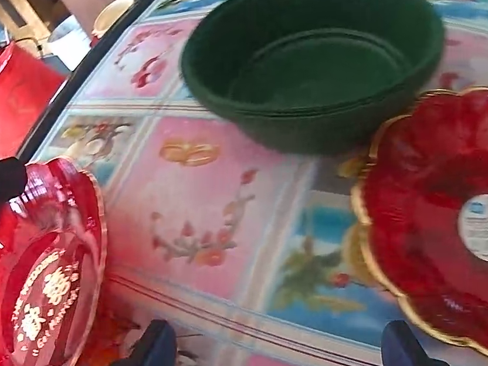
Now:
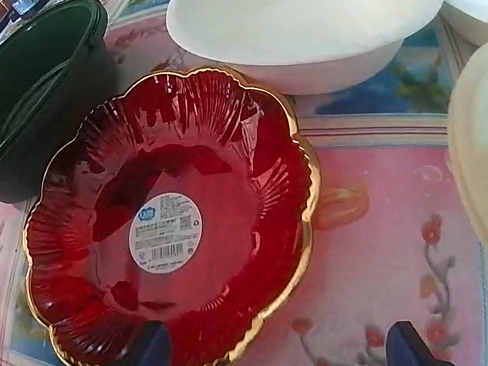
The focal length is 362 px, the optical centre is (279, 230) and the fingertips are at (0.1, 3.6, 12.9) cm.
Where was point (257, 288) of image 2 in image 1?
out of view
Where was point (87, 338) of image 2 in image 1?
[438, 310]
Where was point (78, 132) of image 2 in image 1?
[413, 112]
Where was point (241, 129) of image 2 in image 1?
out of view
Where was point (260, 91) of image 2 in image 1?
out of view
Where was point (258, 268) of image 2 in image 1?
out of view
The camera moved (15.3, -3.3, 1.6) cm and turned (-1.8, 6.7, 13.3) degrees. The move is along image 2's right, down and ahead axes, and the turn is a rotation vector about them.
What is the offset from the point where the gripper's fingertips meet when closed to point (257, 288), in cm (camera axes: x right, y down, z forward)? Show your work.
Same point in image 1: out of view, so can't triangulate
Depth by eye ≈ 14.0 cm
Right of the camera = (x − centre x) × depth / focal length = (257 − 279) × 14.0 / 362 = -0.9 cm
Down from the camera = (y − centre y) × depth / focal length = (288 − 230) × 14.0 / 362 = 2.2 cm
Offset = (right, down, depth) − fingertips = (-0.9, 2.2, 14.0) − (0.1, 3.6, 12.9) = (-1.0, -1.4, 1.1) cm
Between the fingers? maybe
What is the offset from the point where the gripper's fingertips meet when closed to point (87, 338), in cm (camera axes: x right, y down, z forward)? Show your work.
Same point in image 1: (438, 310)
Lens distortion: too large to triangulate
Depth by eye ≈ 14.6 cm
Right of the camera ≈ -8.9 cm
Down from the camera ≈ 5.0 cm
Offset = (right, down, depth) − fingertips = (-8.9, 5.0, 14.6) − (0.1, 3.6, 12.9) = (-9.0, 1.4, 1.7) cm
Between the fingers? no
